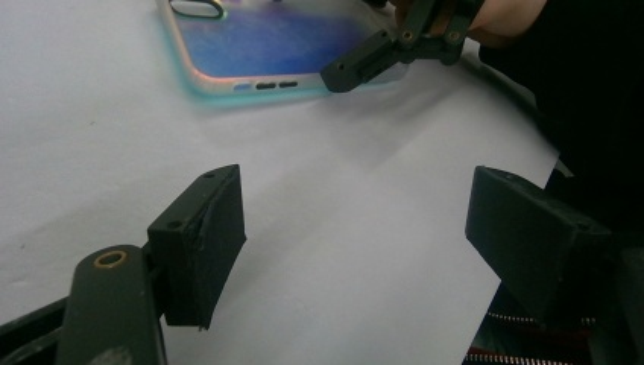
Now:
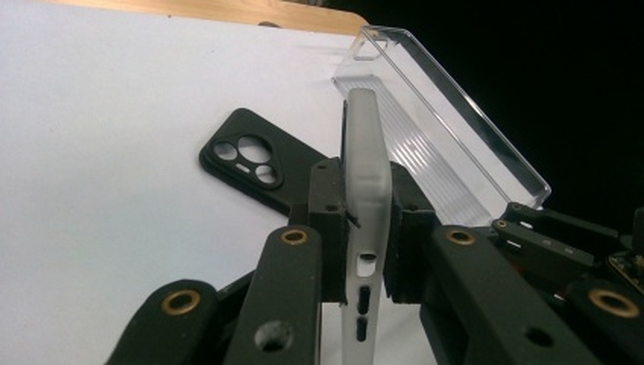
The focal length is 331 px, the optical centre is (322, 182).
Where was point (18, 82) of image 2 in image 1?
out of view
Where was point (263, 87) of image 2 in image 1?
out of view
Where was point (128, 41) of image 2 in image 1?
out of view
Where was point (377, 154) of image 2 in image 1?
moved
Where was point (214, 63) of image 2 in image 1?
out of view
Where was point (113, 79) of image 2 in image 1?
out of view
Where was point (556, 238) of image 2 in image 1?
moved
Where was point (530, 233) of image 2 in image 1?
moved
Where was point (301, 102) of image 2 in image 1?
out of view
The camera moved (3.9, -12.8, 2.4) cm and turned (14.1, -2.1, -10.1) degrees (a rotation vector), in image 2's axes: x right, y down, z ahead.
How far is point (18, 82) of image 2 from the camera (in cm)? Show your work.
In image 1: out of view, so can't triangulate
Depth by eye ~ 21.8 cm
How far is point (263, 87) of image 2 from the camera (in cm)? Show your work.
In image 1: out of view, so can't triangulate
Depth by eye ~ 33.8 cm
